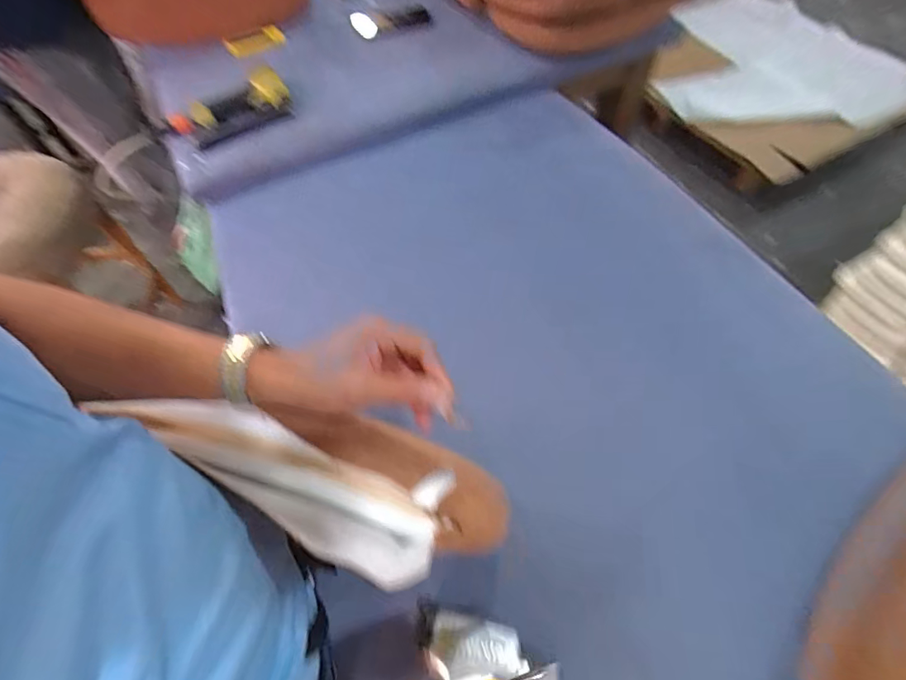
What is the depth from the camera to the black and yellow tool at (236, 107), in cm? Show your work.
Edge pixels: (164, 135), (286, 84)
Physical size parallel to the image plane ≈ 25.1 cm
Size in the image = √((286 − 164)² + (135 − 84)²) = 132 px
Focal length ≈ 470 px
Depth = focal length × physical size / size in the image = 470 × 25.1 / 132 = 89.4 cm
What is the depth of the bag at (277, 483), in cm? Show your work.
Edge pixels: (81, 406), (467, 525)
Physical size parallel to the image plane ≈ 32.6 cm
Size in the image = √((467 − 81)² + (525 − 406)²) = 404 px
Depth = focal length × physical size / size in the image = 470 × 32.6 / 404 = 37.9 cm
